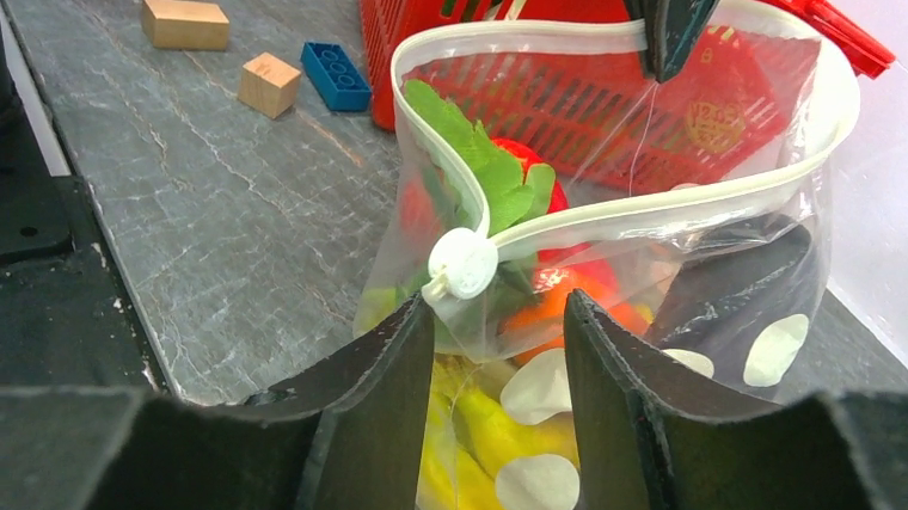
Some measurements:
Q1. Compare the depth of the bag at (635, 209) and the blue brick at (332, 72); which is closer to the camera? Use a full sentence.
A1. From the camera's viewpoint, the closer of the bag at (635, 209) and the blue brick at (332, 72) is the bag.

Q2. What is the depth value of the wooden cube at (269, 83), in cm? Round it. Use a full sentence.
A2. The wooden cube at (269, 83) is at a depth of 36 centimetres.

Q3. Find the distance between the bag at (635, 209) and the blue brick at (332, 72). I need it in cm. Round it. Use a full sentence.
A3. The bag at (635, 209) and the blue brick at (332, 72) are 35 centimetres apart.

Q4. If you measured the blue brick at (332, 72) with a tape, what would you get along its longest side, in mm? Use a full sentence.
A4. Taking its longest dimension, the blue brick at (332, 72) measures about 72 millimetres.

